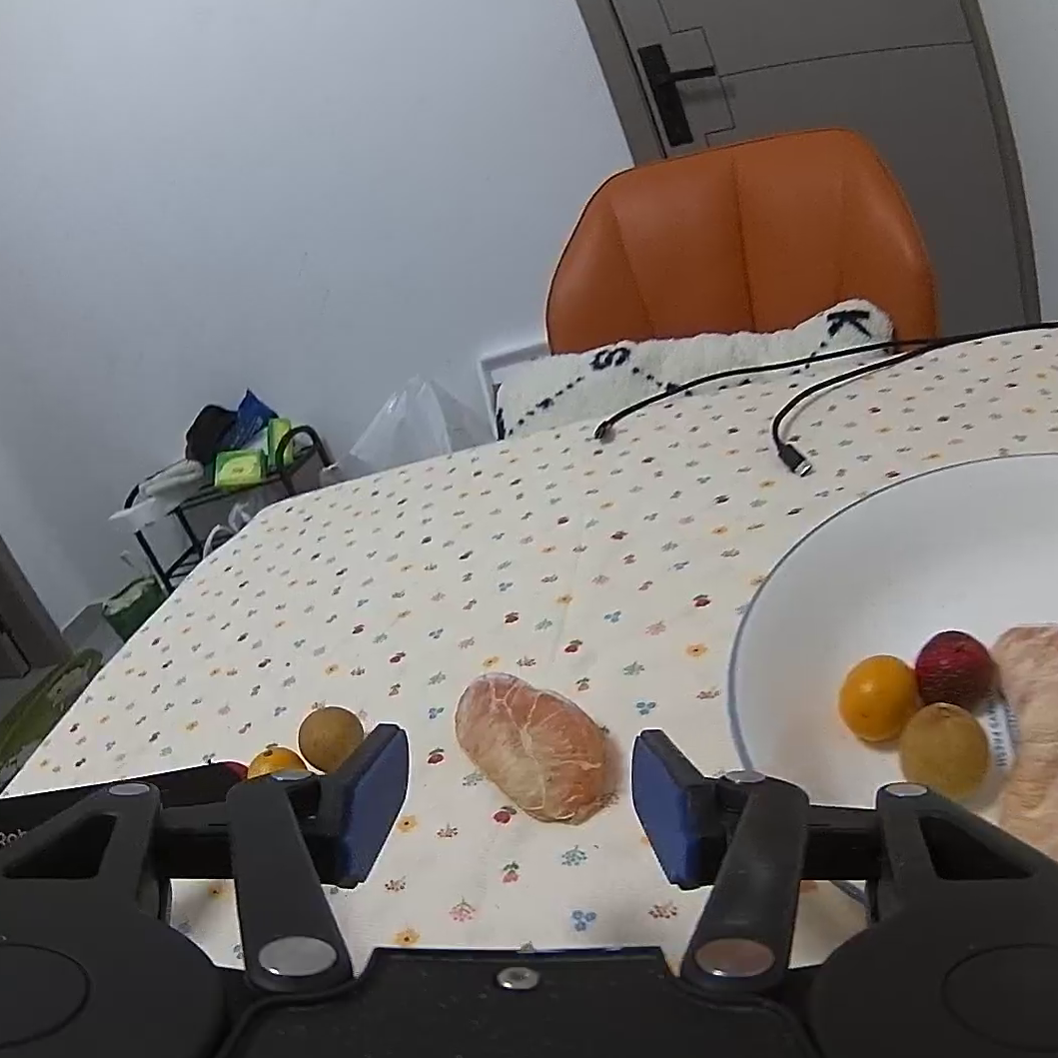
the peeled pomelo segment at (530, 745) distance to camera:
23.8 cm
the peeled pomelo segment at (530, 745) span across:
3.8 cm
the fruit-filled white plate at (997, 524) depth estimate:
23.1 cm
